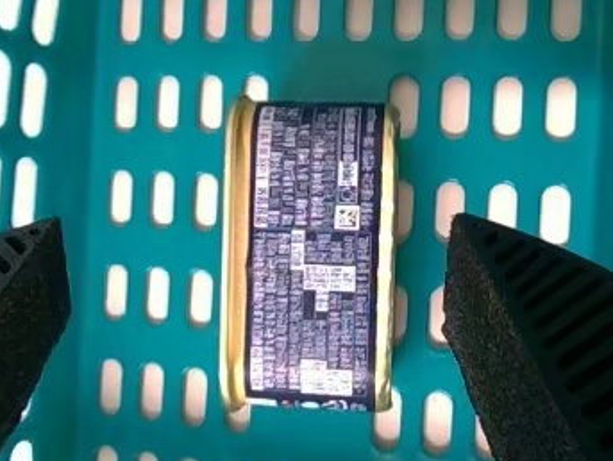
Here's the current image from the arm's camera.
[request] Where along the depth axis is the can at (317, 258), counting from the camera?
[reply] Somewhere near 20.2 cm.
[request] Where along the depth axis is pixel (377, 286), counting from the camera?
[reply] Estimated at 20.1 cm.
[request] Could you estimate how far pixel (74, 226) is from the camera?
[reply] It's 26.6 cm away.
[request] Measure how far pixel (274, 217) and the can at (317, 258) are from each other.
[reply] Straight line: 1.7 cm.
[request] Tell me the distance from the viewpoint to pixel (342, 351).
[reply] It's 20.2 cm away.
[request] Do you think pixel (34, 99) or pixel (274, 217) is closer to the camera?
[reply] The closer one is pixel (274, 217).
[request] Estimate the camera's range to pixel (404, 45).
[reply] It's roughly 25.1 cm from the lens.
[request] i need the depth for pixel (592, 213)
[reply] Somewhere near 24.2 cm.
